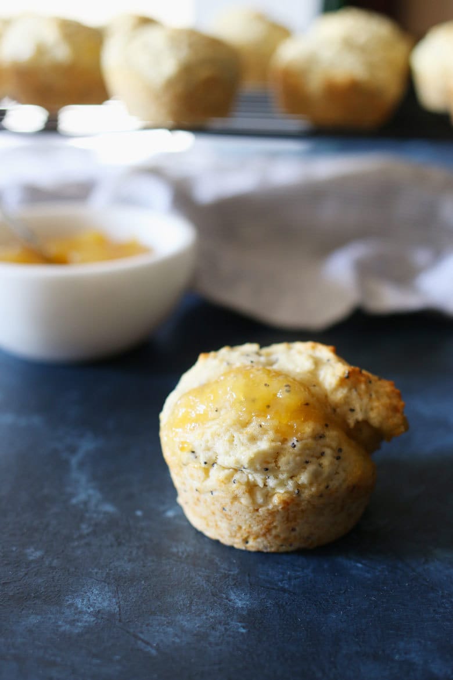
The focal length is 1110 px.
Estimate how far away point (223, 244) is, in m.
0.631
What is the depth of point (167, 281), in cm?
51.7
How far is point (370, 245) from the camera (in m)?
0.615
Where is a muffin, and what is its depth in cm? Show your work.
Pixel: (276, 444)
Edges: (168, 466), (403, 415)
Size in pixels = sqrt((403 - 168)^2 + (466 - 415)^2) = 240 px
Actual size: about 8.1 cm
Depth = focal length * actual size / size in pixels = 1110 * 8.1 / 240 = 37.5 cm
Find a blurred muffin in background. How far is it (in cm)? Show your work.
Pixel: (344, 70)
Edges: (274, 89), (410, 49)
Size in pixels = sqrt((410 - 274)^2 + (89 - 49)^2) = 142 px
Actual size: about 6.9 cm
Depth = focal length * actual size / size in pixels = 1110 * 6.9 / 142 = 53.9 cm
